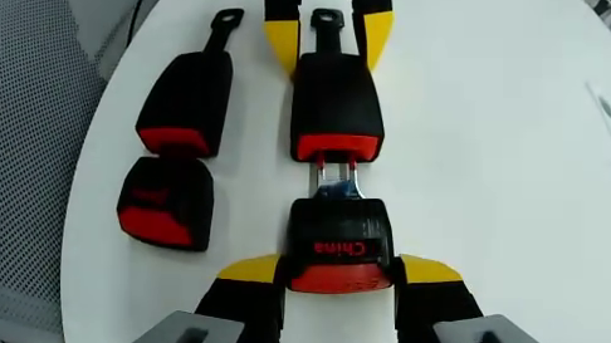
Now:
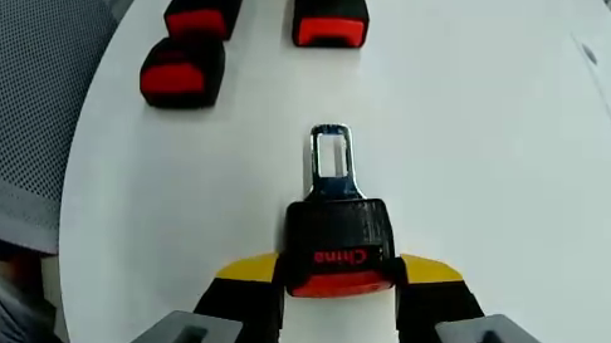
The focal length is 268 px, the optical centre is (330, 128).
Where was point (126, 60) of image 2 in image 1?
[104, 164]
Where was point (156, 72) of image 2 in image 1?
[134, 214]
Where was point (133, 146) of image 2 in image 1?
[124, 275]
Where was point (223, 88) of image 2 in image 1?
[214, 221]
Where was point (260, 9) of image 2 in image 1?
[253, 106]
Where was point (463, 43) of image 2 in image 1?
[488, 134]
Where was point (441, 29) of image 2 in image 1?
[465, 119]
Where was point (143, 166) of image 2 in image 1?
[139, 300]
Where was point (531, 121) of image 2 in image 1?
[554, 214]
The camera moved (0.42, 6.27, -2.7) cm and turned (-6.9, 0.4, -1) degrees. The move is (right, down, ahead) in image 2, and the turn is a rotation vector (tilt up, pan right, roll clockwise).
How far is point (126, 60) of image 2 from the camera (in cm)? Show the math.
Same point in image 1: (104, 164)
Lens distortion: too large to triangulate
Depth ≈ 17.0 cm
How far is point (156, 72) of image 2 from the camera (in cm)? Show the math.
Same point in image 1: (134, 214)
Lens distortion: too large to triangulate
Depth ≈ 13.4 cm
